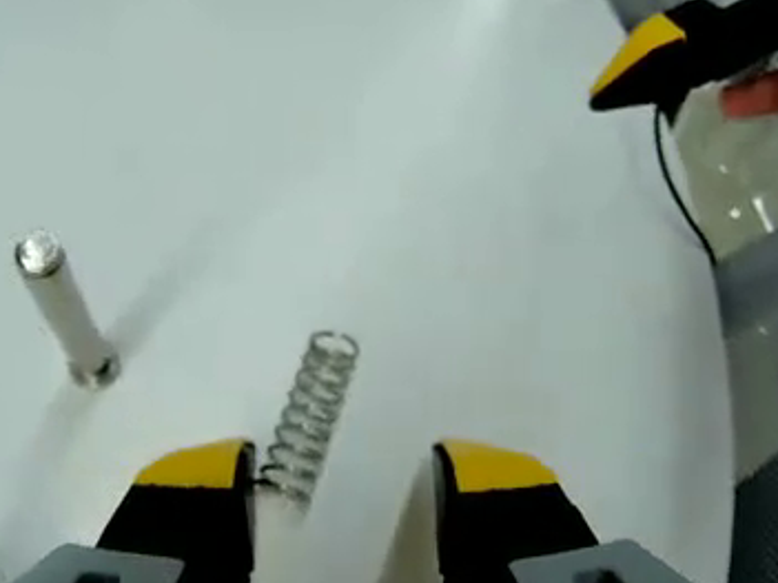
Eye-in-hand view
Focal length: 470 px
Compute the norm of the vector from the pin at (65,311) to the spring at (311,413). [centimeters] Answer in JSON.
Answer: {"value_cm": 7.4}
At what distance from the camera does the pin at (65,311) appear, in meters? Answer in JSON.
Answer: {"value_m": 0.094}
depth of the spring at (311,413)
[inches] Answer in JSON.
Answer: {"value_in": 5.1}
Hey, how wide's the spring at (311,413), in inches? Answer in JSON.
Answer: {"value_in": 0.7}
